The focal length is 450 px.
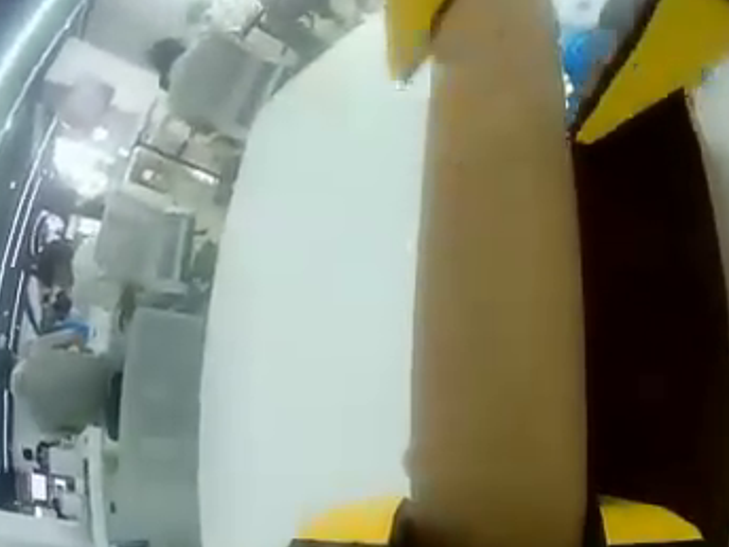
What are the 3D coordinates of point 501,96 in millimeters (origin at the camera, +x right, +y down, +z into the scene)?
(33, -47, 108)

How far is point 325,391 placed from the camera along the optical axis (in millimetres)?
505

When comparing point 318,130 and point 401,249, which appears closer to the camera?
point 401,249

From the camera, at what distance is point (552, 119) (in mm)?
104

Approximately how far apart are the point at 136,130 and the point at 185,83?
89.0 cm

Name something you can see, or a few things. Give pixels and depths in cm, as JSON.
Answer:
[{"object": "cardboard lid", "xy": [496, 323], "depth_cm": 9.3}]

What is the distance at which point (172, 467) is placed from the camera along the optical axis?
2.621ft

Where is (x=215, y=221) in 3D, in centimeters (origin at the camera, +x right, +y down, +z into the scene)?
(-117.0, -40.3, 333.5)

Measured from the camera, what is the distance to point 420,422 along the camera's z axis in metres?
0.096

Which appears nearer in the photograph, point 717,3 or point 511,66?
point 717,3

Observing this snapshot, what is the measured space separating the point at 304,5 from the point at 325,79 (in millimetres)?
2606

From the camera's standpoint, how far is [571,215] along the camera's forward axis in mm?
97

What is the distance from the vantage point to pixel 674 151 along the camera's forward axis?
17.5 cm

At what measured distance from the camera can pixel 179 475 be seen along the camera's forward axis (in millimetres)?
799

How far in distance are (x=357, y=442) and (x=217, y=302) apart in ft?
1.721

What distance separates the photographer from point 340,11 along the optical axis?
9.256ft

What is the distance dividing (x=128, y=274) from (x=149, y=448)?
4.740 feet

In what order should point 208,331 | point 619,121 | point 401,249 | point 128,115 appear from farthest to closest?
point 128,115, point 208,331, point 401,249, point 619,121
